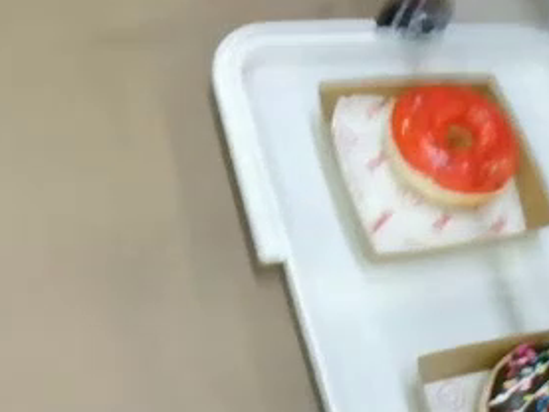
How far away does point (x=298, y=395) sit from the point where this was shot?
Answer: Looks like 0.404 m.
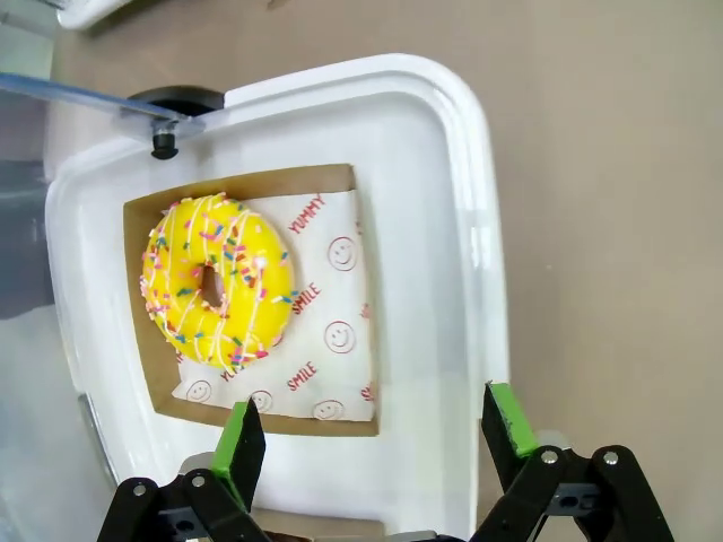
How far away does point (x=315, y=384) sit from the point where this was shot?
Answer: Looks like 0.227 m.
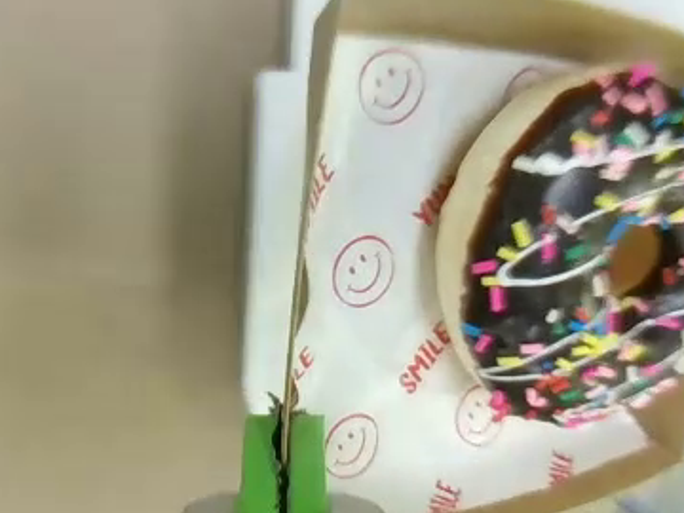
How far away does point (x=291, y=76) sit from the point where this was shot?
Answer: Looks like 0.282 m.
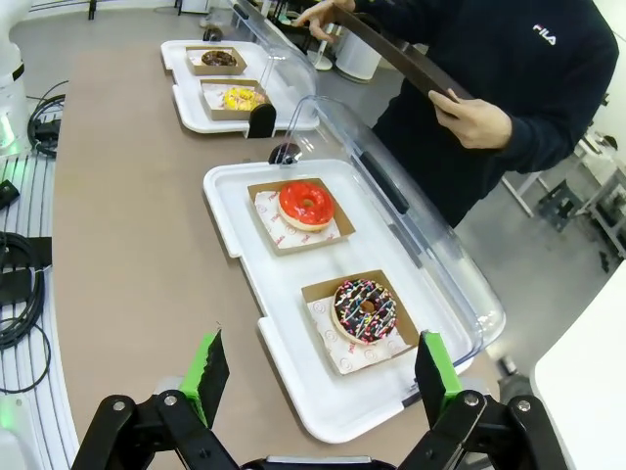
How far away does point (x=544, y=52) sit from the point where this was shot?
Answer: Looks like 0.466 m.
